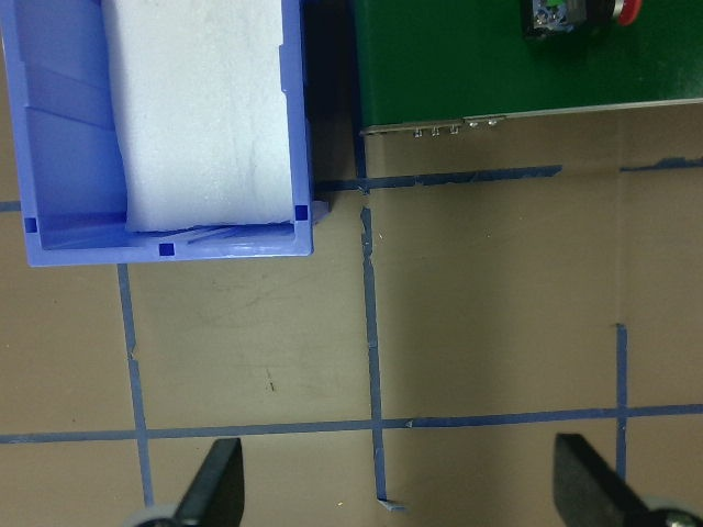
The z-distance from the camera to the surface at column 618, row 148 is 467 mm.
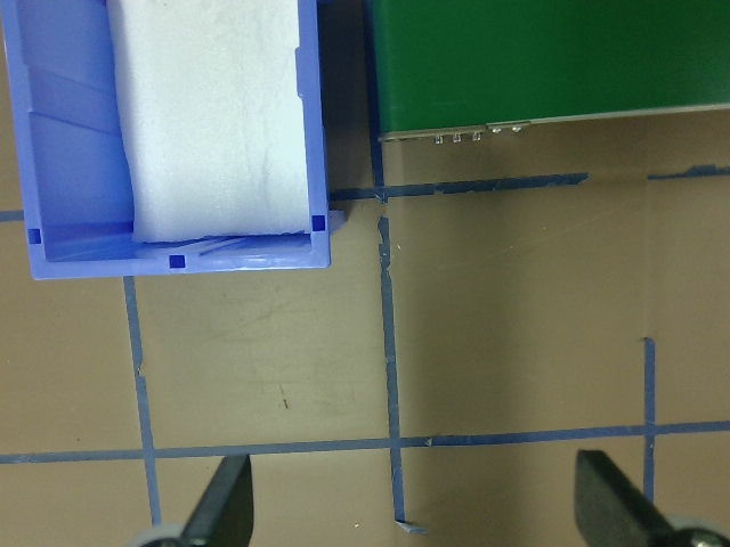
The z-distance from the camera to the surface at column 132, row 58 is 437 mm.
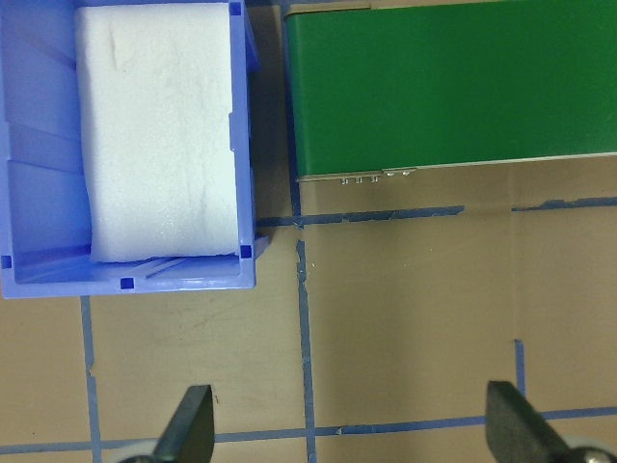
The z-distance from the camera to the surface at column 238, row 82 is 349 mm.
